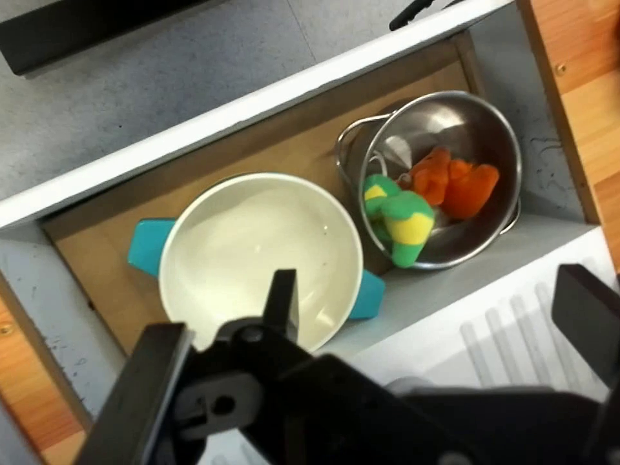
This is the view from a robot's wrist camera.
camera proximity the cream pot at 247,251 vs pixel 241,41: the cream pot at 247,251
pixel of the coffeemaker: can't see any coffeemaker
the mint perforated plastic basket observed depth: mint perforated plastic basket not found
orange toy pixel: 469,190
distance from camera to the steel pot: 319 millimeters
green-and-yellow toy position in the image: 410,223
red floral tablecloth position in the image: not in view
